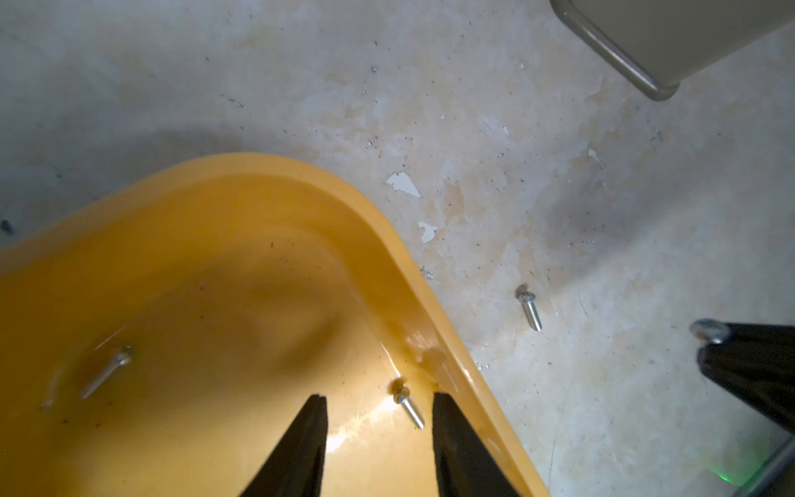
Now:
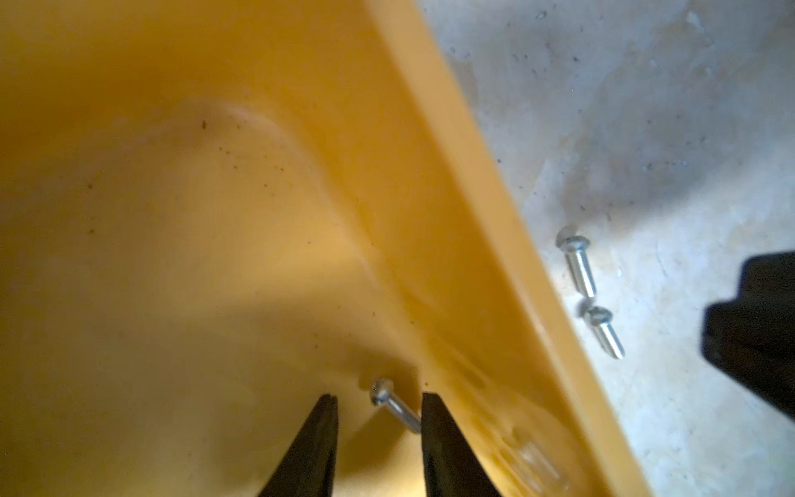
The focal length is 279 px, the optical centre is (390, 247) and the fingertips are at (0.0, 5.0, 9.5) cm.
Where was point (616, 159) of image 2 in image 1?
[550, 240]
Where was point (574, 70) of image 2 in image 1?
[522, 187]
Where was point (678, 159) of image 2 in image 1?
[589, 239]
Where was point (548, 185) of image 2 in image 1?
[509, 259]
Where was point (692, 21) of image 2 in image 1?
[592, 154]
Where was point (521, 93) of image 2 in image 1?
[490, 202]
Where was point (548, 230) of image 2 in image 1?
[510, 287]
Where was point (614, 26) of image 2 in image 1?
[544, 160]
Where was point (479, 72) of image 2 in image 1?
[464, 191]
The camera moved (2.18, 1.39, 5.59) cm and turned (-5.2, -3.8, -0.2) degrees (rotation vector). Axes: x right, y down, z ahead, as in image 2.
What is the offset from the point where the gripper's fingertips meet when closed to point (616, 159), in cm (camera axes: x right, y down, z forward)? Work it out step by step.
In image 1: (550, 240)
Lens distortion: small
Corrected for the turn = (550, 240) rotated by (5.2, 3.8, 0.2) degrees = (577, 214)
Parallax in y = 214 - 159 = 55 px
Pixels from centre = 214 - 247 = -33 px
Depth = (focal length * move down - pixels from centre * move ahead) / parallax = (279 * 1.39 - (-33) * 5.59) / 55 = (387.81 - (-184.47)) / 55 = 572.28 / 55 = 10.4 cm
Right of the camera ≈ 8.5 cm
Down from the camera ≈ -3.1 cm
Offset = (right, down, depth) - fingertips = (8.5, -3.1, 10.4) - (0.0, 5.0, 9.5) = (8.5, -8.1, 0.9) cm
Would closing now pinch that exact spot? no
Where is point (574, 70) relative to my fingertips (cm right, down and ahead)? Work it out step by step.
In image 1: (522, 187)
Lens distortion: small
Corrected for the turn = (522, 187) rotated by (5.2, 3.8, 0.2) degrees = (549, 158)
Parallax in y = 158 - 70 = 88 px
Pixels from centre = 158 - 247 = -89 px
Depth = (focal length * move down - pixels from centre * move ahead) / parallax = (279 * 1.39 - (-89) * 5.59) / 88 = (387.81 - (-497.51)) / 88 = 885.32 / 88 = 10.1 cm
Right of the camera ≈ 6.7 cm
Down from the camera ≈ -6.0 cm
Offset = (right, down, depth) - fingertips = (6.7, -6.0, 10.1) - (0.0, 5.0, 9.5) = (6.7, -11.0, 0.6) cm
Would closing now pinch that exact spot? no
